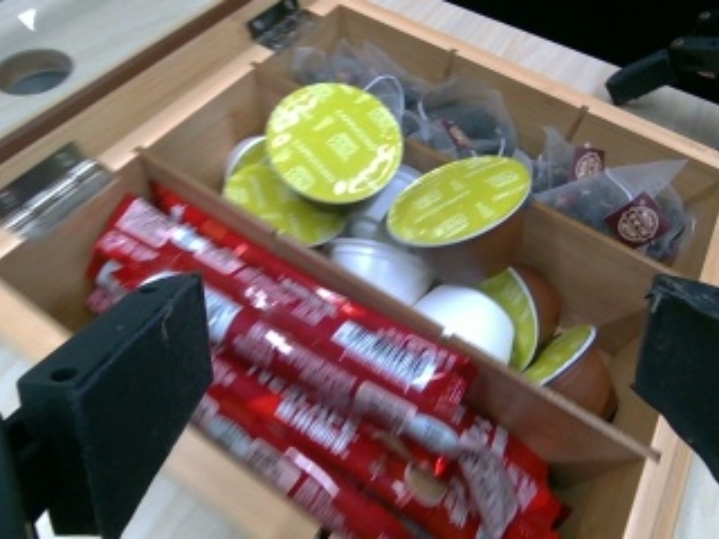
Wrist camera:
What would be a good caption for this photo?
A divided wooden box stocked with drink capsules, tea bags and red stick packets.
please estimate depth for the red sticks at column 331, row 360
Approximately 0.146 m.
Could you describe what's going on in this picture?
An open wooden box with dividers sits on a pale wood-look surface, holding red stick packets, capsules with yellow-green lids and see-through pyramid tea bags. Black gripper parts reach in from the left and right edges of the view.
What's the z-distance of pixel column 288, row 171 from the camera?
Maybe 0.187 m.
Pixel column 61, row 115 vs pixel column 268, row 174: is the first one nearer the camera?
Yes.
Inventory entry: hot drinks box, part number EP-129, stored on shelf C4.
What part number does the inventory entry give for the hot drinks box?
EP-129
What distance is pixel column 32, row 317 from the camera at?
0.158 m from the camera.
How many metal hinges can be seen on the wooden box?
Two metal hinges can be seen.
